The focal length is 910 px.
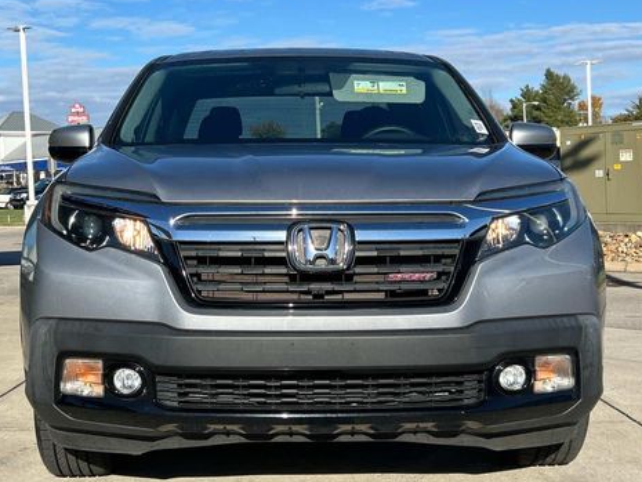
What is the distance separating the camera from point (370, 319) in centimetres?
293

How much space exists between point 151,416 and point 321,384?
22.1 inches

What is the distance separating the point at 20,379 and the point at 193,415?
10.4ft

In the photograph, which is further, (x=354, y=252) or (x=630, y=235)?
(x=630, y=235)

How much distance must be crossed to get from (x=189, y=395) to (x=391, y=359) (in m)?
0.67

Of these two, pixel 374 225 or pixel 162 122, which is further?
pixel 162 122

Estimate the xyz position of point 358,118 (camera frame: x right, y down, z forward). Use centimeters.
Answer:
(18, -58, 427)

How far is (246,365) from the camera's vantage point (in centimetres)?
287

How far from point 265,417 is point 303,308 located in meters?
0.37

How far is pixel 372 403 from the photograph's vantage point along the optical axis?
3001mm

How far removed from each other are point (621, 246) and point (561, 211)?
1067 cm

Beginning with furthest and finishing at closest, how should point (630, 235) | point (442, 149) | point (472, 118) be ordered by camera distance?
point (630, 235) → point (472, 118) → point (442, 149)

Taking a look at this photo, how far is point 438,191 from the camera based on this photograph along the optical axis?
3103mm

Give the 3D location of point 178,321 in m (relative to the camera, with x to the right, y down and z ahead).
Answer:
(-0.45, 0.26, 2.89)

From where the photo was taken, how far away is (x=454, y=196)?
3098 mm

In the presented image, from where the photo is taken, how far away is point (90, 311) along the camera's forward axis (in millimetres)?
2934

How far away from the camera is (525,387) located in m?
3.07

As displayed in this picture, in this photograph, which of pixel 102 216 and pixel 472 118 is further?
pixel 472 118

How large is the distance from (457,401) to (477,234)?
555mm

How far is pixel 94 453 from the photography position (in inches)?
140

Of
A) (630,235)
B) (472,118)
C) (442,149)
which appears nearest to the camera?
(442,149)

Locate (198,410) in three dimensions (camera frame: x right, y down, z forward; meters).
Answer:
(-0.40, 0.55, 2.96)

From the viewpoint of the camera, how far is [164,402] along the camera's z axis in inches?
116
